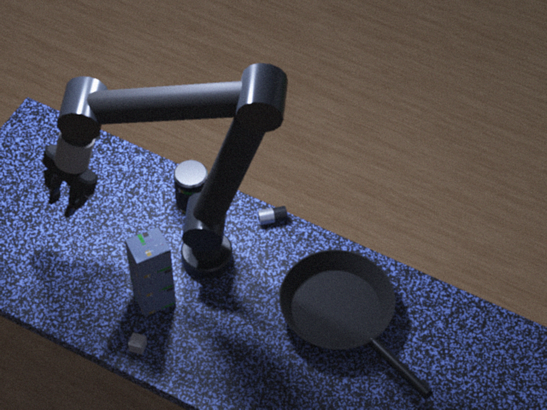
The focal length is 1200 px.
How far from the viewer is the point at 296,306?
98.82 inches

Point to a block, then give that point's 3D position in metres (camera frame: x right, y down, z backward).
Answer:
[137, 343], at (-0.275, 0.280, -2.426)

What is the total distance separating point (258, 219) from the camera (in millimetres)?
2637

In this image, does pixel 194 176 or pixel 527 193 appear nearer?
pixel 194 176

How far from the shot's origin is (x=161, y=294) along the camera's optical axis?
245.8 centimetres

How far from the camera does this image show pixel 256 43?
149.17 inches

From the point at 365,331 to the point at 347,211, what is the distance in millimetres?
974

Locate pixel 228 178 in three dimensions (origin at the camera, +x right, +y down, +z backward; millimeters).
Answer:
(-85, -50, -2287)

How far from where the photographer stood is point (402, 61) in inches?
147.79

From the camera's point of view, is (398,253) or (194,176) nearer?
(194,176)

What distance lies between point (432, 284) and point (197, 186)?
54.3 centimetres

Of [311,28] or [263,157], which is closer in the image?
[263,157]

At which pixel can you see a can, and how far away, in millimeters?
[188, 181], 2562 millimeters

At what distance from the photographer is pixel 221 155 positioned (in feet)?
7.405

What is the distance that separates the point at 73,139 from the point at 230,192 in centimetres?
31.8

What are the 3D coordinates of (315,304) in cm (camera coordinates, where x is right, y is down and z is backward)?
(8.9, 20.8, -251.3)

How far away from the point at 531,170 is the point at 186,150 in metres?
1.011

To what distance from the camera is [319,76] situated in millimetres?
3714

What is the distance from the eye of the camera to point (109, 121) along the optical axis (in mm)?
2250
